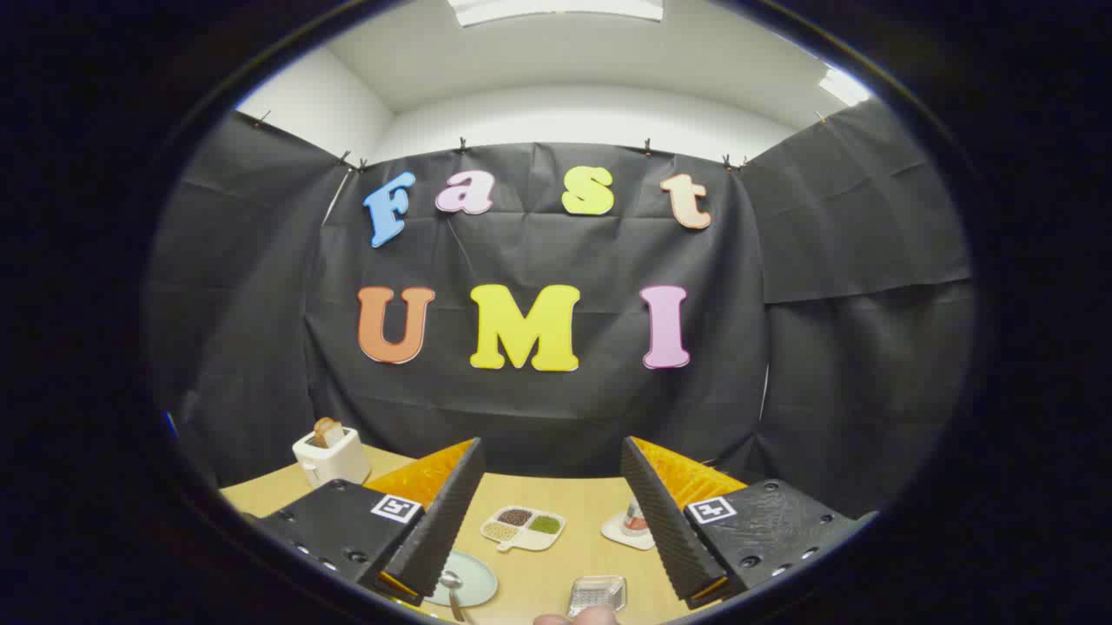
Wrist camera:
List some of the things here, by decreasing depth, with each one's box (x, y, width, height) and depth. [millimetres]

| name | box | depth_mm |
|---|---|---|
| purple letter I | [640, 286, 50, 83] | 868 |
| yellow letter M | [470, 285, 109, 87] | 866 |
| blue letter F | [363, 172, 52, 75] | 850 |
| orange letter U | [358, 286, 76, 78] | 823 |

